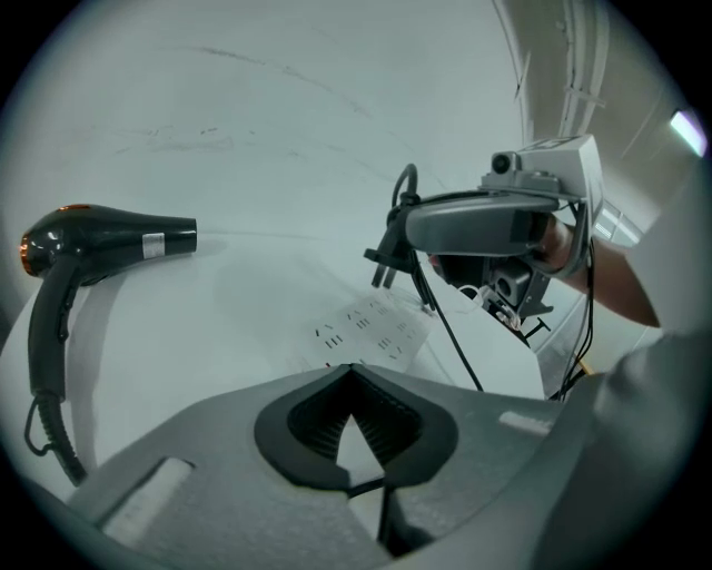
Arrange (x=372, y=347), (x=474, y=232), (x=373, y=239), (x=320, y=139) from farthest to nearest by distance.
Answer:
1. (x=373, y=239)
2. (x=320, y=139)
3. (x=372, y=347)
4. (x=474, y=232)

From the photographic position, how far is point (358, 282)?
0.295 meters

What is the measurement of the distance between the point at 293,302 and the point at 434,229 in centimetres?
17.2

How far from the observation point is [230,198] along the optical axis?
0.237 metres

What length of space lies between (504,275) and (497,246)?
7.0cm

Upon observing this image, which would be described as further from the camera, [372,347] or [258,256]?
[258,256]

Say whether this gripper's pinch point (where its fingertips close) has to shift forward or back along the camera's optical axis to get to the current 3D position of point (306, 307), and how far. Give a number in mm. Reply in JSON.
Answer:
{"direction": "forward", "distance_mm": 86}

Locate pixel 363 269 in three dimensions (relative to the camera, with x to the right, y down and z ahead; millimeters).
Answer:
(16, -28, 343)

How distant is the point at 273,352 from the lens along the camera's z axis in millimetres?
133

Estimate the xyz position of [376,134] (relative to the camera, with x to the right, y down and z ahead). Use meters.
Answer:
(0.049, -0.351, 0.317)

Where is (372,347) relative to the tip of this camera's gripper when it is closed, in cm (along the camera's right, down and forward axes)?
(0.8, 0.8, 4.2)

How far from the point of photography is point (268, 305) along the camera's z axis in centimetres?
17.5

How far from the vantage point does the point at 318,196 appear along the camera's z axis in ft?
1.120

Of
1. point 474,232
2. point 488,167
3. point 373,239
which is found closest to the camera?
point 474,232

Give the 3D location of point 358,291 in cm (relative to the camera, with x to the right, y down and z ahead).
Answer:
(0.5, 1.3, 27.1)

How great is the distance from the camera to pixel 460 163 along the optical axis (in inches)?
22.35

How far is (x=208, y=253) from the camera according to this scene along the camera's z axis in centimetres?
20.0

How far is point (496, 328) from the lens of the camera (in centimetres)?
37.8

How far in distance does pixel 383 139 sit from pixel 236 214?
1.221 ft

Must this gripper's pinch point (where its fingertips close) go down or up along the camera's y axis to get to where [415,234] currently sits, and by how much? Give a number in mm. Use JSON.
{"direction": "up", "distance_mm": 79}

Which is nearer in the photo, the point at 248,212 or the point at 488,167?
the point at 248,212

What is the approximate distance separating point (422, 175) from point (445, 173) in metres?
0.165

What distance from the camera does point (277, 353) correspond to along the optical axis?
0.134m

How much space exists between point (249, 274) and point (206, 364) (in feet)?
0.433

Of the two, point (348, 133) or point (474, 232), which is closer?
point (474, 232)

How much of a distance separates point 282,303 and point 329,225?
10.86 inches

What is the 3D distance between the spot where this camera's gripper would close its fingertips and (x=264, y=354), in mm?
89
